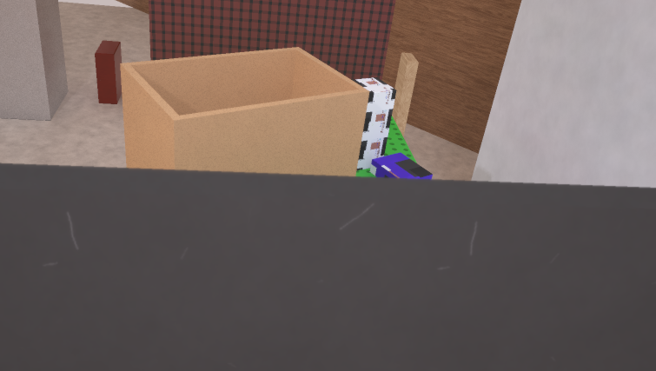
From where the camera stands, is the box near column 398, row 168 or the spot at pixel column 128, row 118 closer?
The spot at pixel column 128, row 118 is in front.
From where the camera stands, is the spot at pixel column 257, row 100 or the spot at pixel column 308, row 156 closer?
The spot at pixel column 308, row 156 is in front.
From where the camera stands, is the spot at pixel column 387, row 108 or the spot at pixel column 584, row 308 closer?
The spot at pixel column 584, row 308 is in front.
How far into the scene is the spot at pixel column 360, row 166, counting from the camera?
The camera is 44.3 inches from the spot at pixel column 360, row 166.
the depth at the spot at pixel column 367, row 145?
The camera is 43.6 inches from the spot at pixel column 367, row 145.
